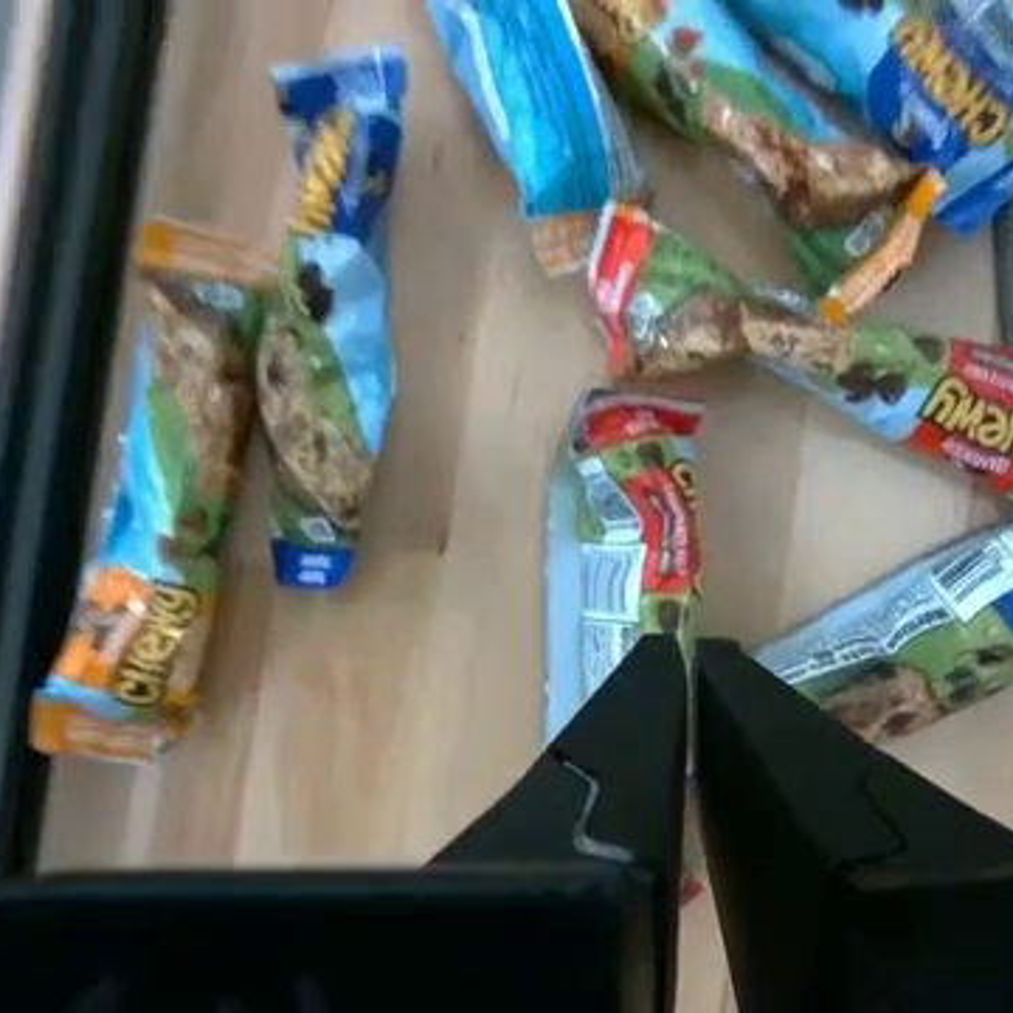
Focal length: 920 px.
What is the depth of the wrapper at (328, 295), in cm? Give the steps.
True size ≈ 12.8 cm
Edges: (318, 587), (337, 58)
Size in pixels = √((337 - 318)² + (587 - 58)²) = 529 px
Depth = focal length × true size / size in pixels = 920 × 12.8 / 529 = 22.3 cm
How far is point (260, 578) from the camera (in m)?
0.239
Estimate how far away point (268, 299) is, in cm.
22.3
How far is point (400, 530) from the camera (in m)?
0.238
